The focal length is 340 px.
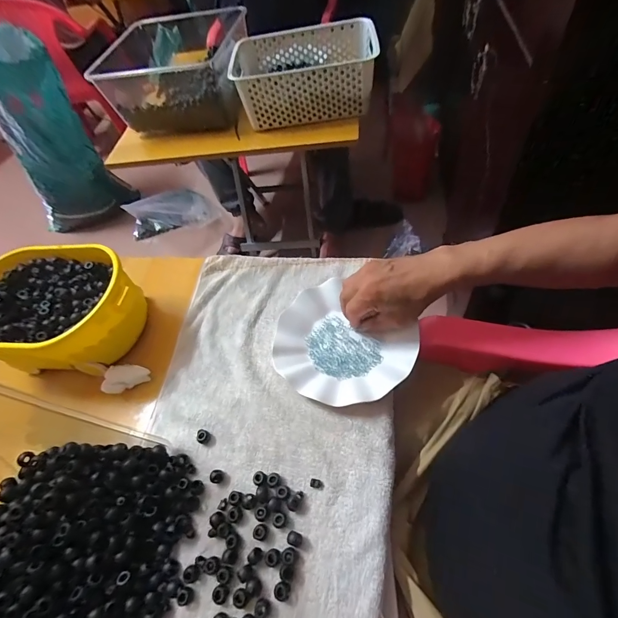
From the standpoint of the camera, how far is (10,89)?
117.7 centimetres

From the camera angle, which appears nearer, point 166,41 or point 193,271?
point 193,271

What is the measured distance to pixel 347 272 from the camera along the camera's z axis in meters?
0.52

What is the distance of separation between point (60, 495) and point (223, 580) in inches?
7.13

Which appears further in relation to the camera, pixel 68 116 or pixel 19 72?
pixel 68 116

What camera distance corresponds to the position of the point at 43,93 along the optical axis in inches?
49.30

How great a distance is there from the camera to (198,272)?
0.59 meters

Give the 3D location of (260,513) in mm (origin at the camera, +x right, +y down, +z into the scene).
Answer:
(-50, 214, 343)

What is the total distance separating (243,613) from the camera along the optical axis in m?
0.30

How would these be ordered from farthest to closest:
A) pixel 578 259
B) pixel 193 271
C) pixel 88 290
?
pixel 193 271 > pixel 88 290 > pixel 578 259

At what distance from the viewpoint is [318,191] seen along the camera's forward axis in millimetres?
1132

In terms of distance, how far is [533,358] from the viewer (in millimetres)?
411

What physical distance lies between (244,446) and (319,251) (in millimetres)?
882

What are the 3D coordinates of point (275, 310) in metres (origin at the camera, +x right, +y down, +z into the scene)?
(-0.047, 0.004, 0.502)

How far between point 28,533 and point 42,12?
1866 millimetres

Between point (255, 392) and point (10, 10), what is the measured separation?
183.5cm

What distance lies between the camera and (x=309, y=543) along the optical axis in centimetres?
32.8

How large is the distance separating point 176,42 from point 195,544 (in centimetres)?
198.9

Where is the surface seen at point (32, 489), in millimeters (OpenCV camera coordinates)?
(-274, 181, 341)

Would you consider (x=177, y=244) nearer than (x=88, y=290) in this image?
No

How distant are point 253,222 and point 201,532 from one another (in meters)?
1.13

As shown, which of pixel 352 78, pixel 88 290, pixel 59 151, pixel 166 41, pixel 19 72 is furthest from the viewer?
pixel 166 41

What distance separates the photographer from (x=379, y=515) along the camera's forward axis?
0.33 meters
